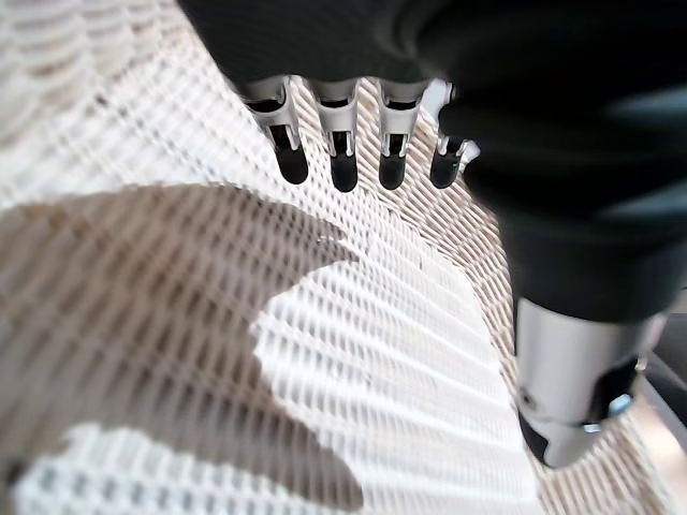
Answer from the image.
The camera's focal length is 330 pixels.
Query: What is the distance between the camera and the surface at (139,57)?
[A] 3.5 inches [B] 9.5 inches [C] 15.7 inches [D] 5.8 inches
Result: [D]
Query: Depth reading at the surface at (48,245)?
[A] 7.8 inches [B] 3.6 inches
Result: [B]
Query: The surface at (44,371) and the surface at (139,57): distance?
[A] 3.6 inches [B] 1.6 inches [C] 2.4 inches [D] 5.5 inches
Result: [D]
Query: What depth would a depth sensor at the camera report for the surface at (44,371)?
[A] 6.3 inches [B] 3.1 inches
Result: [B]
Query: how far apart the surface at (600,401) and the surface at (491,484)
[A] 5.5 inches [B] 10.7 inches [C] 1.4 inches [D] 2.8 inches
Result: [A]
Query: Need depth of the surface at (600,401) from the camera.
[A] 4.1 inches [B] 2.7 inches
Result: [B]
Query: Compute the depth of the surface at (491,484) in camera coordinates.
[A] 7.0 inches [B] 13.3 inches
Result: [A]
